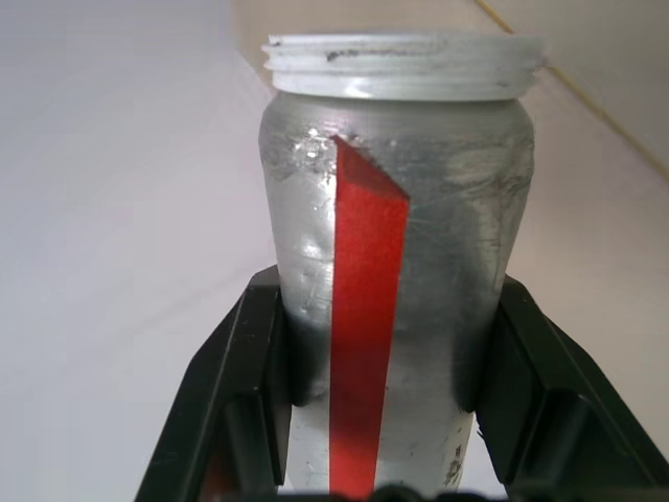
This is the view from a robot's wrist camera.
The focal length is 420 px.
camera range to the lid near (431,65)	5 centimeters
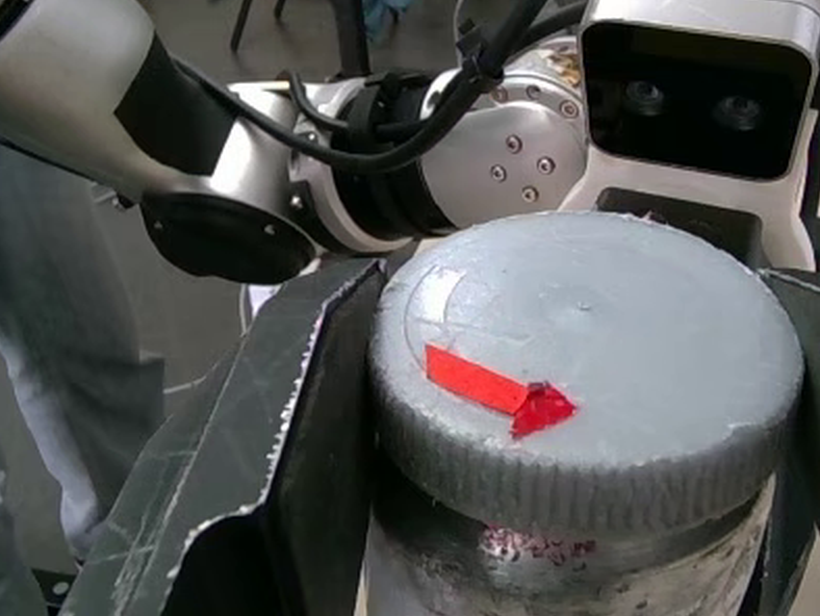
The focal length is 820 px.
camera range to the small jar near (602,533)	7 centimeters
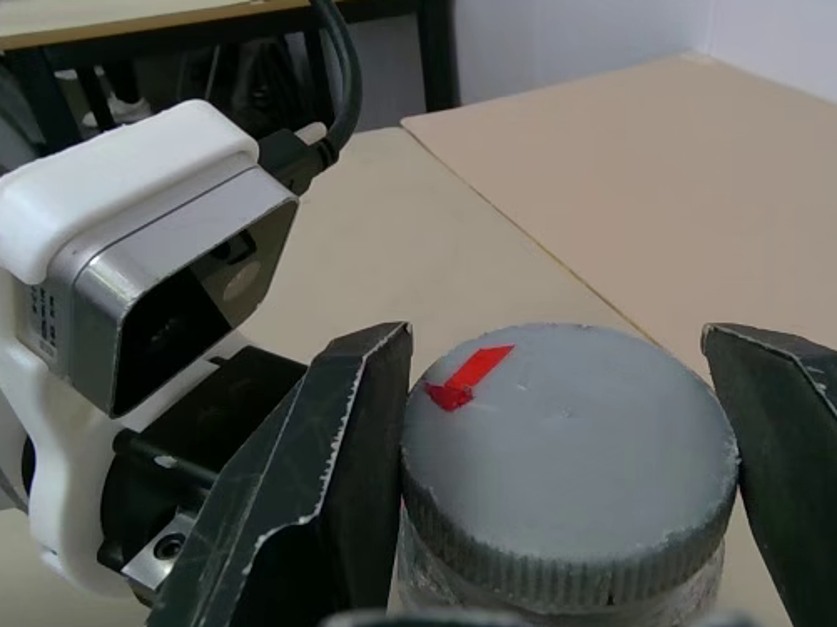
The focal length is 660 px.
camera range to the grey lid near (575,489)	8 centimeters
